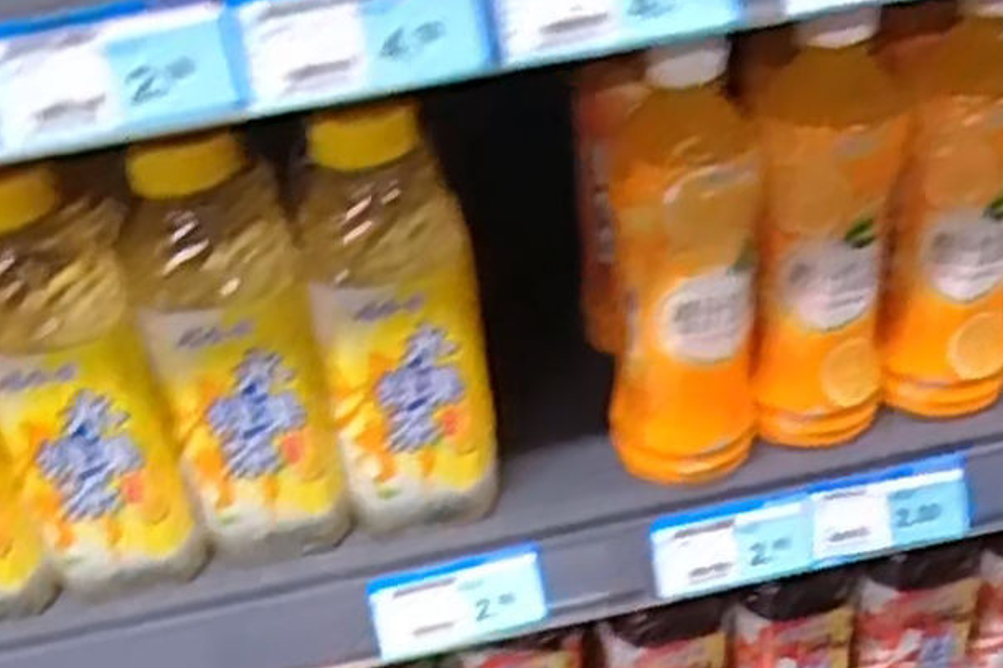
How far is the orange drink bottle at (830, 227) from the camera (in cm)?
55.5
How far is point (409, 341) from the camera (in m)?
0.512
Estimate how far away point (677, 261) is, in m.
0.519
